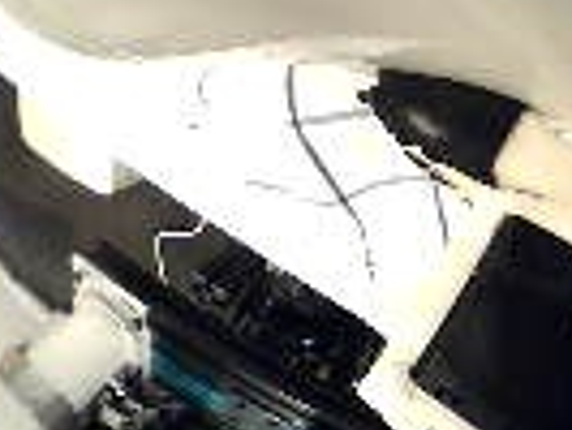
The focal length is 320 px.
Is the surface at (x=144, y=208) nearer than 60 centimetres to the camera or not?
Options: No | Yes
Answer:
No
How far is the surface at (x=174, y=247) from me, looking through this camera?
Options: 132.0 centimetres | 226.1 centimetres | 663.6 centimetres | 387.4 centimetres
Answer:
132.0 centimetres
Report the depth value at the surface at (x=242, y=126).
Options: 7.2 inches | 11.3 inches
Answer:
11.3 inches
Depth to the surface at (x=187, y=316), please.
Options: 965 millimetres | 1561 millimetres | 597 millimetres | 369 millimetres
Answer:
369 millimetres
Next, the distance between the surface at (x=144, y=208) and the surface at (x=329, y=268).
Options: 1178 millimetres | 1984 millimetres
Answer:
1178 millimetres
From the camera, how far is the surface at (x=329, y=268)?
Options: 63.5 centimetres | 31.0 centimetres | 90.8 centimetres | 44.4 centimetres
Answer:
31.0 centimetres
